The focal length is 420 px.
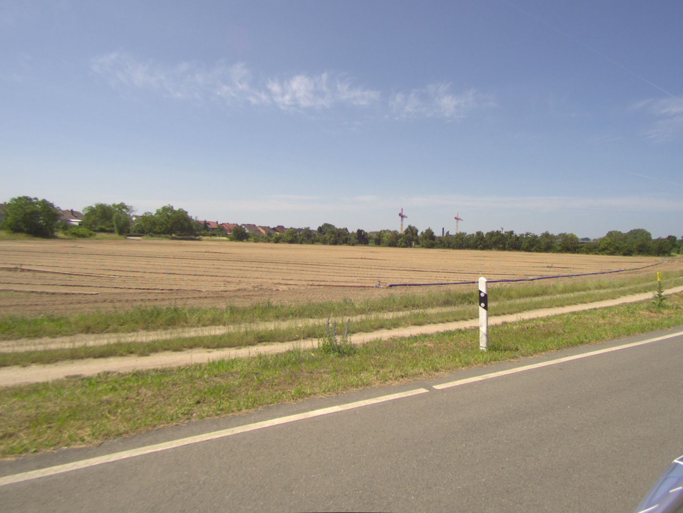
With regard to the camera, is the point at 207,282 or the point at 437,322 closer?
the point at 437,322

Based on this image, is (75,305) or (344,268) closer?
(75,305)

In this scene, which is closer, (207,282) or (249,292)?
(249,292)

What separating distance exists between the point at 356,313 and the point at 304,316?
9.16ft

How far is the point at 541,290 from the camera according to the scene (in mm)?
16815

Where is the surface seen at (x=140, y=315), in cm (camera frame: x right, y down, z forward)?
(-425, 120, 904)

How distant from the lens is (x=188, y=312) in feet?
31.9

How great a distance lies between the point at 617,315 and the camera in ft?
33.9

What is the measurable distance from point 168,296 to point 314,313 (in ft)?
16.3

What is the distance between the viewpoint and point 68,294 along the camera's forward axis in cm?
1282

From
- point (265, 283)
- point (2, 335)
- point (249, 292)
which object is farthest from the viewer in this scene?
point (265, 283)

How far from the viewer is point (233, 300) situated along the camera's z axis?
11803 mm

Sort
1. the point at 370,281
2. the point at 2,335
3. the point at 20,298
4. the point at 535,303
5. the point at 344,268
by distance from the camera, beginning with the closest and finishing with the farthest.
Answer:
the point at 2,335 < the point at 20,298 < the point at 535,303 < the point at 370,281 < the point at 344,268

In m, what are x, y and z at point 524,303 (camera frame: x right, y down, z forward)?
(5.60, 1.39, 12.88)

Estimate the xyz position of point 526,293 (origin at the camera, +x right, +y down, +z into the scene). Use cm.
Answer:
(701, 137, 1600)

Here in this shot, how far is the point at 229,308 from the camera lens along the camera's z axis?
33.5 feet

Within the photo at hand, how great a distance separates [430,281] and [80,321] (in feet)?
50.6

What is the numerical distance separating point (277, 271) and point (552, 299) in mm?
15720

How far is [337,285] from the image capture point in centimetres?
1778

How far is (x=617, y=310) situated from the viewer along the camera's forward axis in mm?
12030

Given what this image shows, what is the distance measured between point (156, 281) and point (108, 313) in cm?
859

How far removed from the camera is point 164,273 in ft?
71.8

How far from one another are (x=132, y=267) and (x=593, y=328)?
934 inches
